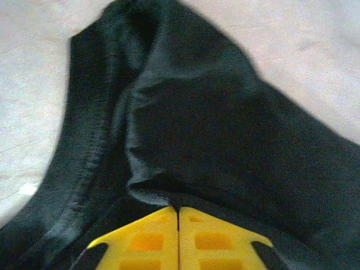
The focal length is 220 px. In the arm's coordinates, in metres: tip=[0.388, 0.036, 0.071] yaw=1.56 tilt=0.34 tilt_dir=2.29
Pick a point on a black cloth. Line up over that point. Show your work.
Black cloth: pixel (225, 128)
Going straight down, the gripper lands at: (164, 188)
Offset right in the image ≈ 0.041 m
Offset up in the image ≈ 0.028 m
Image right, in the arm's axes = (cos(yaw), sin(yaw)) = (cos(1.56), sin(1.56)) = (0.011, 1.000)
Image up, in the arm's axes = (-sin(yaw), cos(yaw)) = (-1.000, 0.011)
Move = offset right × image right + offset up × image up = 0.041 × (0.011, 1.000) + 0.028 × (-1.000, 0.011) = (-0.028, 0.041) m
Target = tip + move = (0.388, 0.036) + (-0.028, 0.041) = (0.360, 0.077) m
Length of the move = √((-0.028)² + 0.041²) = 0.050 m
Lined up already (within 0.02 m)? 0.050 ≥ 0.02, so no
